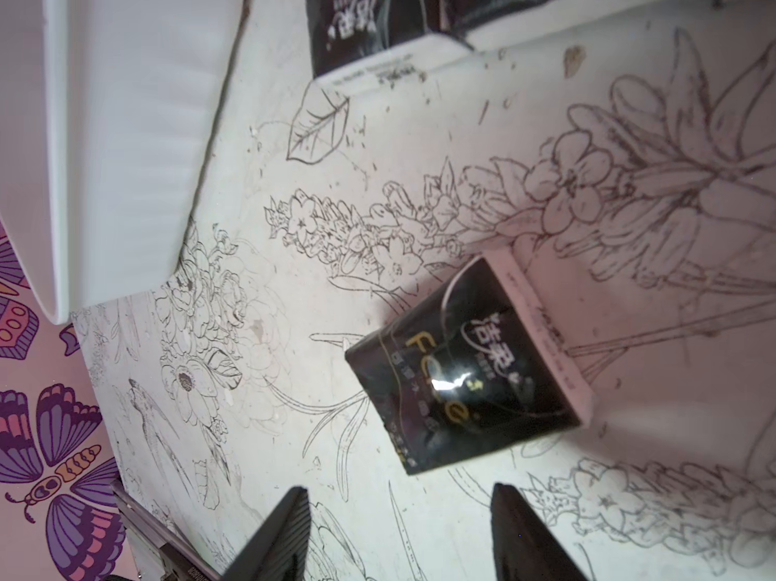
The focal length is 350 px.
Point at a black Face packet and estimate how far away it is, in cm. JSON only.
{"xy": [473, 383], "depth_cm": 9.5}
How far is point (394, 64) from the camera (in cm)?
9.7
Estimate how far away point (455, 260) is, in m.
0.117
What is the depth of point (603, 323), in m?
0.094
